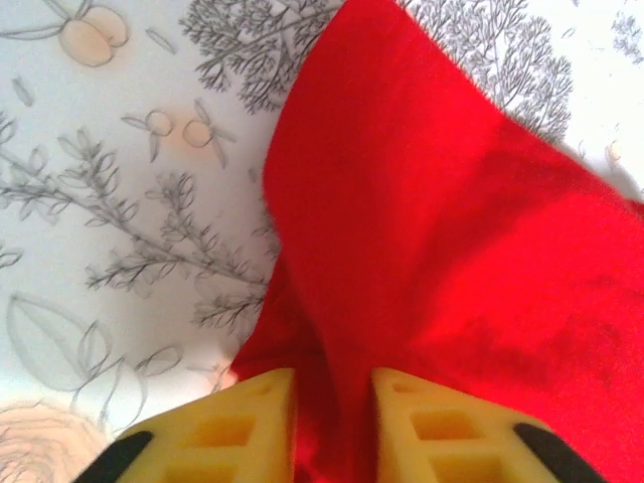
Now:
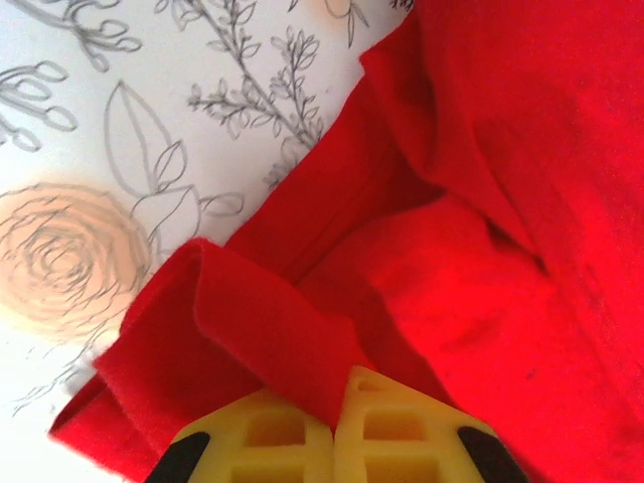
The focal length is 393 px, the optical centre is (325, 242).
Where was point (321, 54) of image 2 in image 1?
[200, 186]
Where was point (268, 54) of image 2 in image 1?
[147, 209]
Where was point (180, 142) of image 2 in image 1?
[95, 323]
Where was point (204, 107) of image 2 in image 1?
[106, 282]
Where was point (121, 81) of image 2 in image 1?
[14, 294]
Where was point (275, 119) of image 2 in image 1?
[179, 262]
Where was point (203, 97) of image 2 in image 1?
[101, 273]
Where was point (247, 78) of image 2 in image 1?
[136, 239]
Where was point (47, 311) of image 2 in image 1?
out of view
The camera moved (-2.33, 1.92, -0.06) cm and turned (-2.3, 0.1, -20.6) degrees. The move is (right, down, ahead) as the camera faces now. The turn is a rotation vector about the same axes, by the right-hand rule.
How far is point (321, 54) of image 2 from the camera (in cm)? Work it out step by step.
Same point in image 1: (200, 186)
Lens distortion: small
With the camera's turn undone = (200, 186) rotated by (2.3, -0.1, 20.6) degrees = (229, 129)
Disparity in x = 229 − 321 = -92 px
Pixels from centre = 229 − 325 = -96 px
Depth = (focal length × move right − pixels from centre × move ahead) / disparity = (393 × (-2.33) − (-96) × (-0.06)) / (-92) = (-915.69 − 5.76) / (-92) = -921.45 / (-92) = 10.0 cm
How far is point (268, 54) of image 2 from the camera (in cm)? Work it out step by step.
Same point in image 1: (147, 209)
Lens distortion: small
With the camera's turn undone = (147, 209) rotated by (2.3, -0.1, 20.6) degrees = (171, 132)
Disparity in x = 171 − 268 = -97 px
Pixels from centre = 171 − 325 = -154 px
Depth = (focal length × move right − pixels from centre × move ahead) / disparity = (393 × (-2.33) − (-154) × (-0.06)) / (-97) = (-915.69 − 9.24) / (-97) = -924.93 / (-97) = 9.5 cm
